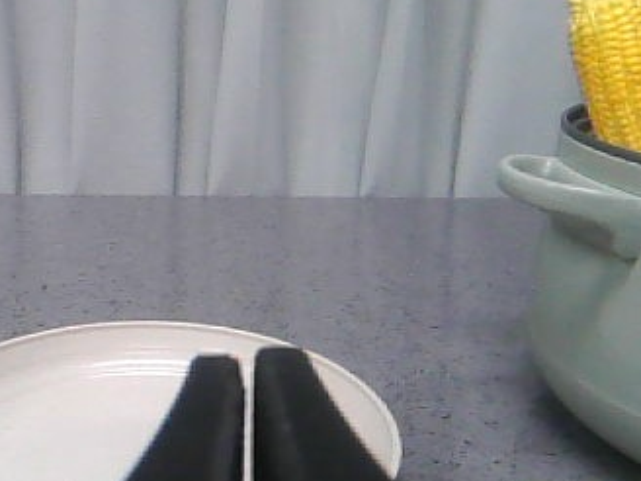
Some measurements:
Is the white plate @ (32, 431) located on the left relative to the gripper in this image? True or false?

True.

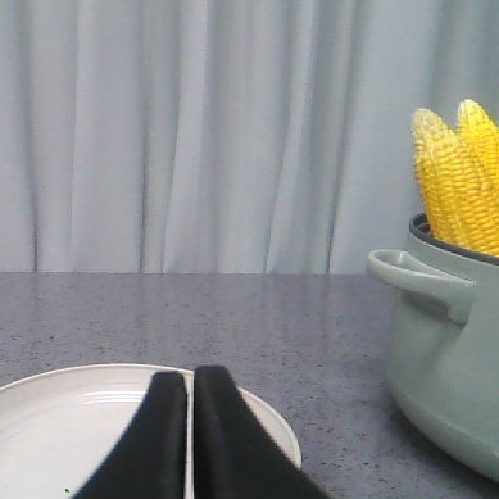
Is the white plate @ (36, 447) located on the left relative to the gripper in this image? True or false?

True.

